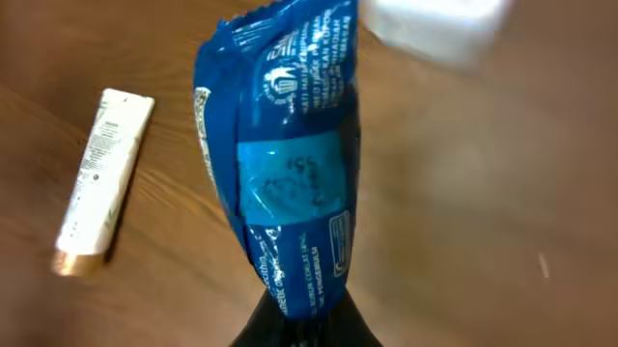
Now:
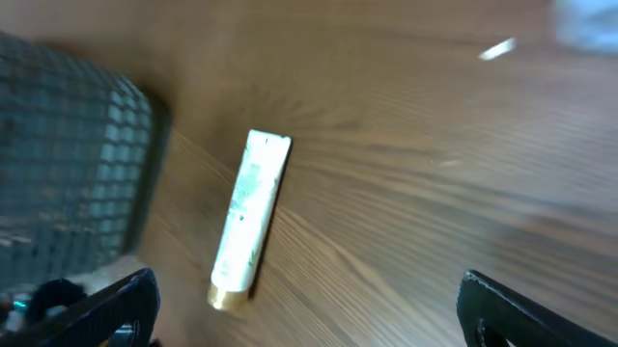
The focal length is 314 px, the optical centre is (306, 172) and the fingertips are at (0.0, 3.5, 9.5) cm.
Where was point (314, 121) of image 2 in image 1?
[180, 82]
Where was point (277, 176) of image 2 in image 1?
[138, 135]
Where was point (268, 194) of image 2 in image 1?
[128, 152]
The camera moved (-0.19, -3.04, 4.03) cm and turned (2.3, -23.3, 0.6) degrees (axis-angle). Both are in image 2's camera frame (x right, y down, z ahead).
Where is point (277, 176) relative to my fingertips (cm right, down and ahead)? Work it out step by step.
In image 1: (138, 135)
Lens distortion: small
With the camera's turn undone = (138, 135) rotated by (-2.3, 23.3, -0.6) degrees = (279, 152)
Disparity in y = 152 − 176 = -24 px
Pixels from centre = 152 − 172 = -20 px
Depth = (focal length × move down − pixels from centre × move ahead) ÷ disparity = (314 × (-3.04) − (-20) × 4.03) ÷ (-24) = (-954.56 − (-80.6)) ÷ (-24) = -873.96 ÷ (-24) = 36.4 cm
Right of the camera = (x − centre x) × depth ÷ focal length = (277 − 306) × 36.4 ÷ 314 = -3.4 cm
Down from the camera = (y − centre y) × depth ÷ focal length = (176 − 172) × 36.4 ÷ 314 = 0.5 cm
From the fingertips = (right, down, depth) − fingertips = (-3.4, 0.5, 36.4) − (0.0, 3.5, 9.5) = (-3.4, -3.0, 26.9) cm
Would closing now pinch that exact spot? no
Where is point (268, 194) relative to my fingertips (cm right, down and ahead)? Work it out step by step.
In image 1: (128, 152)
Lens distortion: small
With the camera's turn undone = (128, 152) rotated by (-2.3, 23.3, -0.6) degrees = (272, 168)
Disparity in y = 168 − 194 = -26 px
Pixels from centre = 168 − 172 = -4 px
Depth = (focal length × move down − pixels from centre × move ahead) ÷ disparity = (314 × (-3.04) − (-4) × 4.03) ÷ (-26) = (-954.56 − (-16.12)) ÷ (-26) = -938.44 ÷ (-26) = 36.1 cm
Right of the camera = (x − centre x) × depth ÷ focal length = (268 − 306) × 36.1 ÷ 314 = -4.4 cm
Down from the camera = (y − centre y) × depth ÷ focal length = (194 − 172) × 36.1 ÷ 314 = 2.5 cm
From the fingertips = (right, down, depth) − fingertips = (-4.4, 2.5, 36.1) − (0.0, 3.5, 9.5) = (-4.4, -1.0, 26.6) cm
Would closing now pinch that exact spot? no
